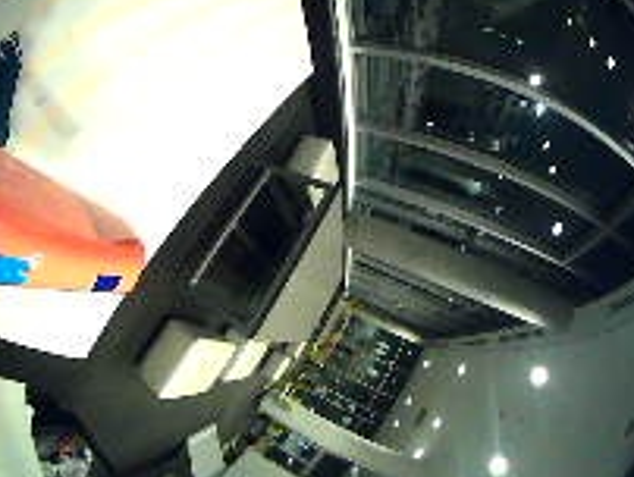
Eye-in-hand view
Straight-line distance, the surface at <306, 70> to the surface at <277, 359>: 13.4 feet.
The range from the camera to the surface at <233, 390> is 9.5 feet.
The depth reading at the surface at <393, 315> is 19.5 feet.
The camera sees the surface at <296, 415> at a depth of 14.6 feet.
